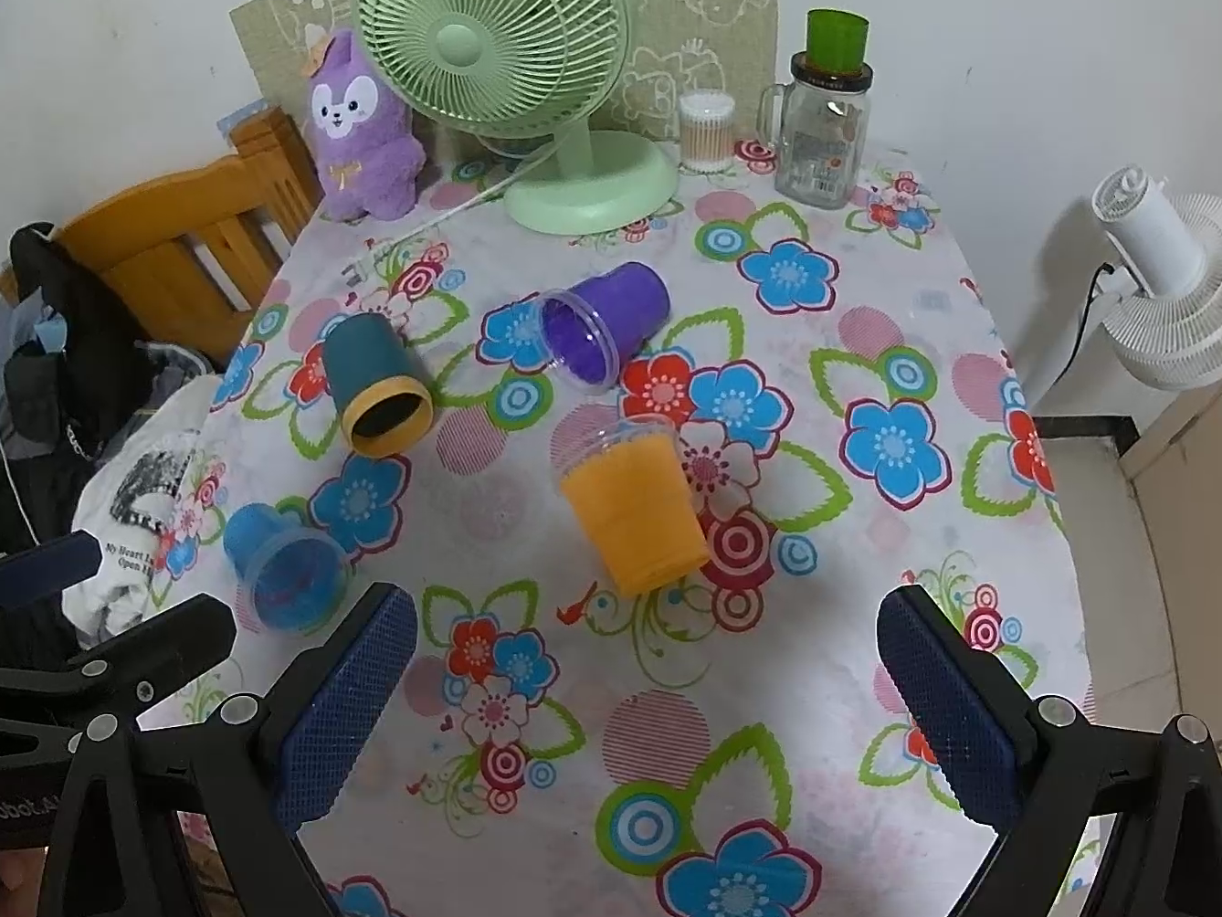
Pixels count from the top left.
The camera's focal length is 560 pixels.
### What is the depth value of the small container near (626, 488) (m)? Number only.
0.288

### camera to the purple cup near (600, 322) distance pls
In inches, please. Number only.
13.4

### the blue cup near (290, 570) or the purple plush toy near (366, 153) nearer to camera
blue cup

